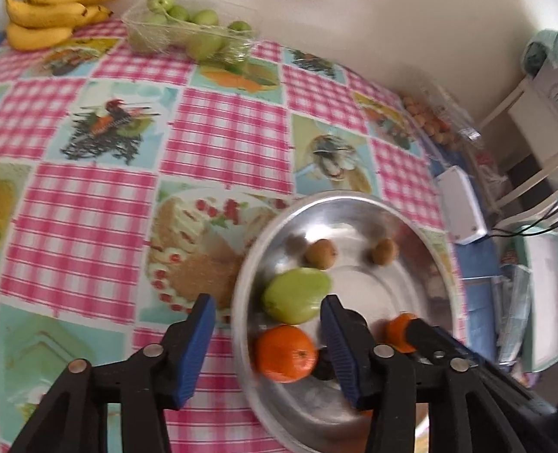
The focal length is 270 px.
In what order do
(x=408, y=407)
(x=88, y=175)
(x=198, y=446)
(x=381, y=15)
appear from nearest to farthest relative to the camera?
(x=408, y=407) < (x=198, y=446) < (x=88, y=175) < (x=381, y=15)

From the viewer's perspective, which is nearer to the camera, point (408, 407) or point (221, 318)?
point (408, 407)

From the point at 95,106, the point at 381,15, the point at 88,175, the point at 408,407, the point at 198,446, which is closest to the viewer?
the point at 408,407

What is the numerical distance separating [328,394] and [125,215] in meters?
0.21

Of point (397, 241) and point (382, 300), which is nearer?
point (382, 300)

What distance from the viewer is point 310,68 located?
378 millimetres

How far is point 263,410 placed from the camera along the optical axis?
0.431ft

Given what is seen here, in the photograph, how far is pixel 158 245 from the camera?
7.21 inches

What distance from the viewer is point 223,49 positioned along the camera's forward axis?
0.27 meters

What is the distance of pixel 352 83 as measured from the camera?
16.00 inches

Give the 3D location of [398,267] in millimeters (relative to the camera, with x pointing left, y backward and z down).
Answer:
(-127, -260, 43)

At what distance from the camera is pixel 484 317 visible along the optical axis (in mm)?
301

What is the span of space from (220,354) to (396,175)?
0.996 feet

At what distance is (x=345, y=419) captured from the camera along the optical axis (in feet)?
0.57

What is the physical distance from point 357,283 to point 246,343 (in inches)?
5.00

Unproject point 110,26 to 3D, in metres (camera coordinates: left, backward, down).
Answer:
(0.267, -0.272, -0.330)

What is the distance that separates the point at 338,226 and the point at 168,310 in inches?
6.42

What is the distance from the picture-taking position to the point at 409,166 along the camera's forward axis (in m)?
0.36

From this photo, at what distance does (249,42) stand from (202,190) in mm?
204

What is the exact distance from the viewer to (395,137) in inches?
14.61

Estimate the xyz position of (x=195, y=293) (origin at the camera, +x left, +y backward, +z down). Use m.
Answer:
(0.060, -0.179, 0.048)

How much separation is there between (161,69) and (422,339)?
367 millimetres
